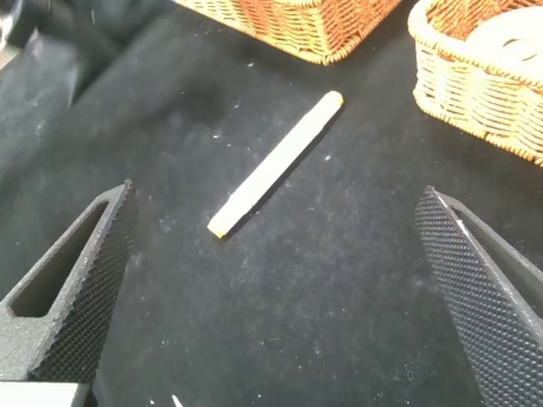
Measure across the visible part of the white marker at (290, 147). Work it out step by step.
True size ≈ 15.5 cm
Endpoints: (213, 233), (339, 93)
Size in pixels = √((339 - 213)² + (233 - 93)²) = 188 px
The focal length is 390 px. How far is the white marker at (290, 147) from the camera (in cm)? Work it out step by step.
Depth = focal length · true size / size in pixels = 390 · 15.5 / 188 = 32.2 cm
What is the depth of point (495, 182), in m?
0.239
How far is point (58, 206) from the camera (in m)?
0.415
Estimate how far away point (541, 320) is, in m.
0.071
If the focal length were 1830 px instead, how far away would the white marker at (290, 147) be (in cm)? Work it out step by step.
Depth = focal length · true size / size in pixels = 1830 · 15.5 / 188 = 150.9 cm
